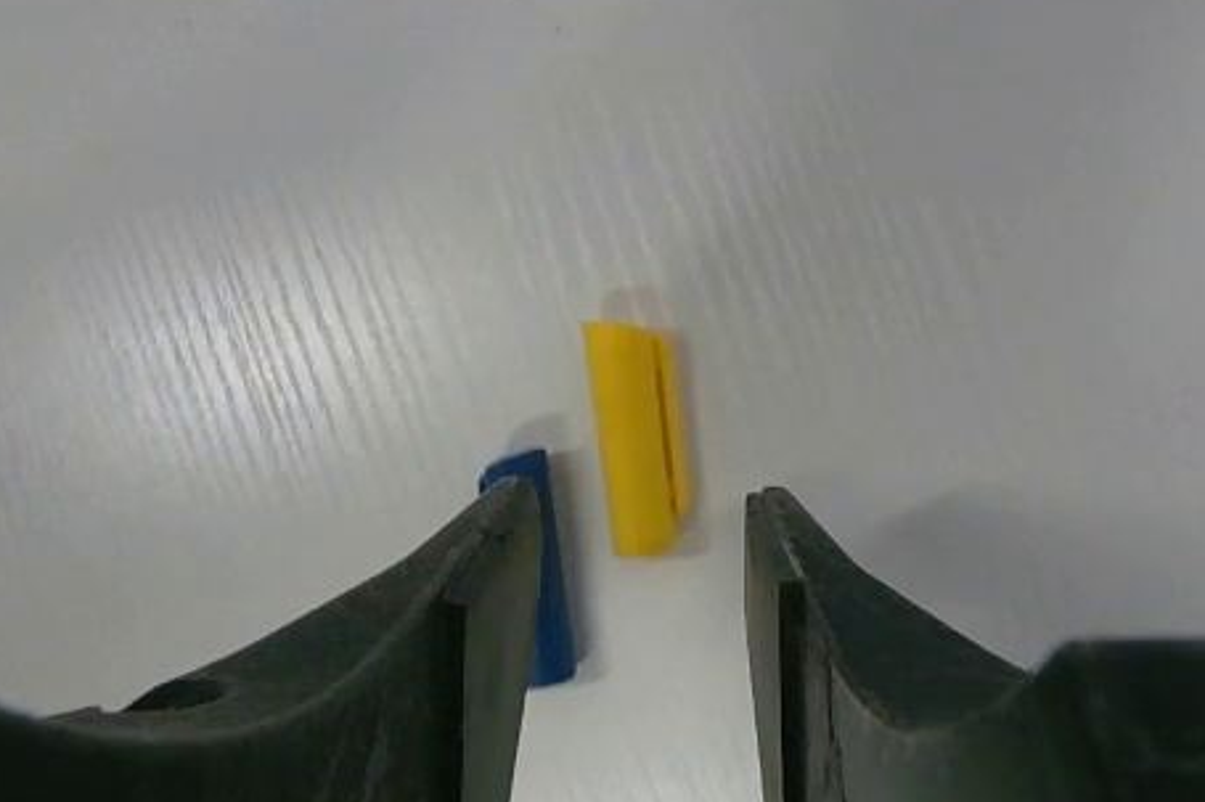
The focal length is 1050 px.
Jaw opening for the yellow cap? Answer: About 1.5 cm
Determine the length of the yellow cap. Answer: About 4.0 cm
